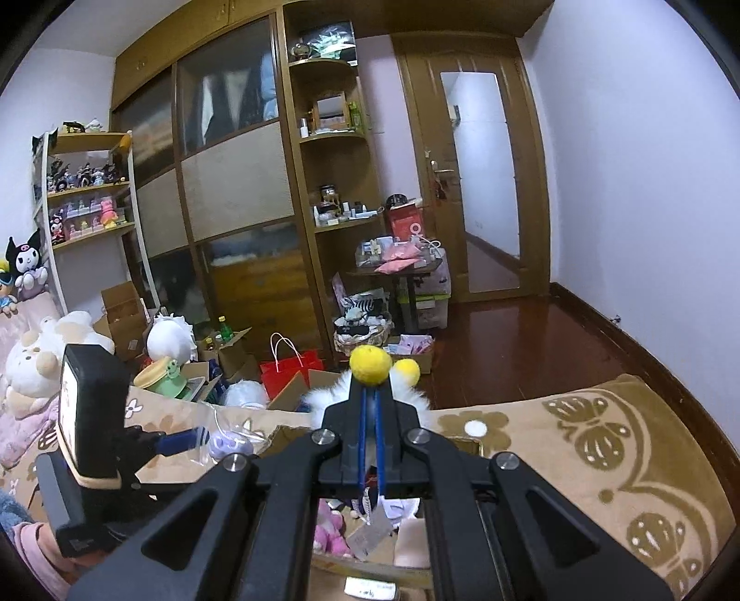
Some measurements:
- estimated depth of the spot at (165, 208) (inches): 49.9
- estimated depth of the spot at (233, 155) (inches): 44.8
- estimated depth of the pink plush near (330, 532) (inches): 9.0
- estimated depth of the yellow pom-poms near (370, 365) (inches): 4.2
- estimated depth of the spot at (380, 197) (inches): 55.0
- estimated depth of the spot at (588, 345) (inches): 47.0
